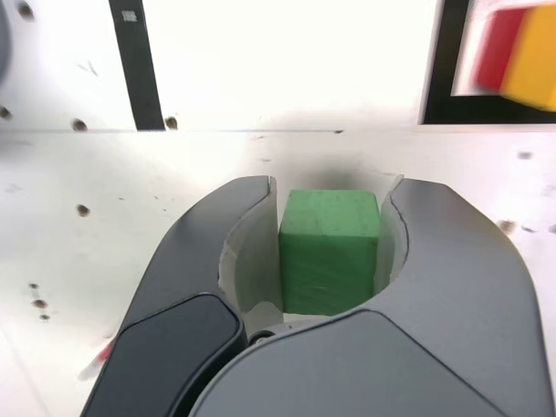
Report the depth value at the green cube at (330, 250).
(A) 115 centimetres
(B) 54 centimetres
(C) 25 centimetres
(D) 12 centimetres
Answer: (D)
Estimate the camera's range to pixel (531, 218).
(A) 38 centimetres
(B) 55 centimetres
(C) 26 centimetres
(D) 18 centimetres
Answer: (C)
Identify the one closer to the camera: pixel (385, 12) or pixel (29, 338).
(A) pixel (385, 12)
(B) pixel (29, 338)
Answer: (A)
